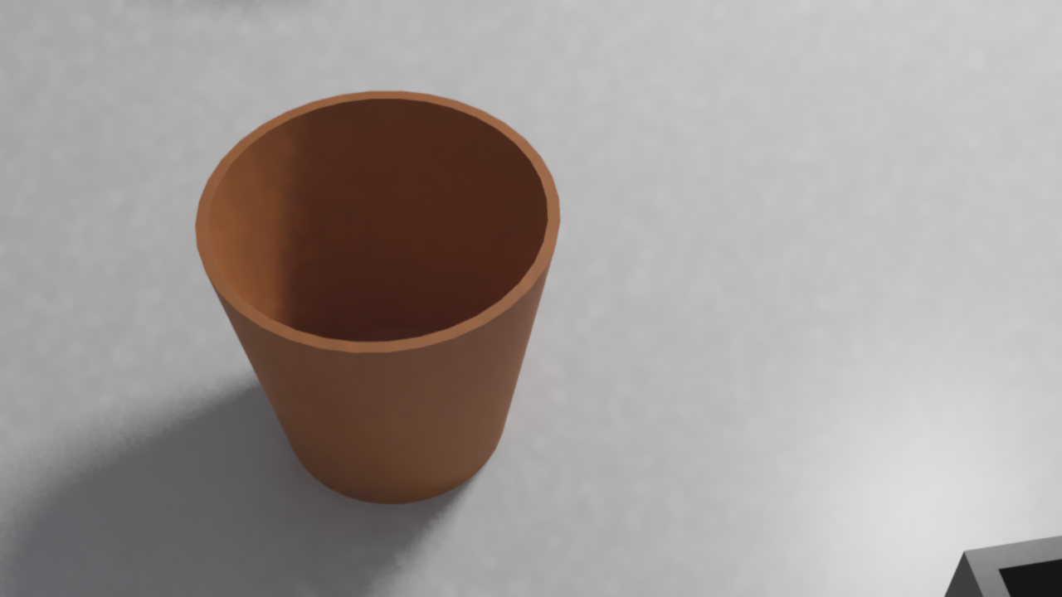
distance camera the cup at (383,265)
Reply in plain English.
From the lens, the cup at (383,265) is about 42.4 centimeters away.
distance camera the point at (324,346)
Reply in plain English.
From the lens, the point at (324,346) is about 33.6 centimeters away.
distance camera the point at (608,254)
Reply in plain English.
From the lens, the point at (608,254) is about 46.4 centimeters away.
